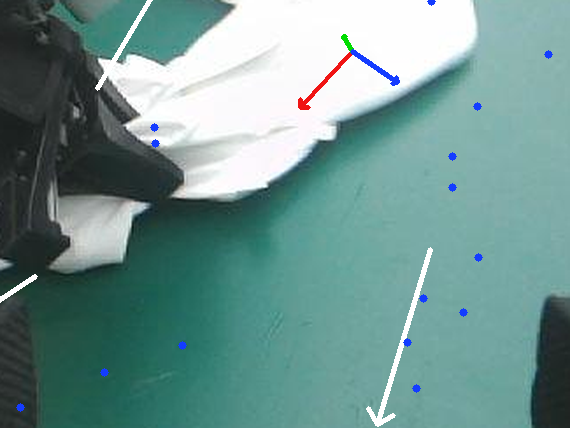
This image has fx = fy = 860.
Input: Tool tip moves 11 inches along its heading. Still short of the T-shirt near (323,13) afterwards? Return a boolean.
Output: true
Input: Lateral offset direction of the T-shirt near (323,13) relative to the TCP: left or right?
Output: right
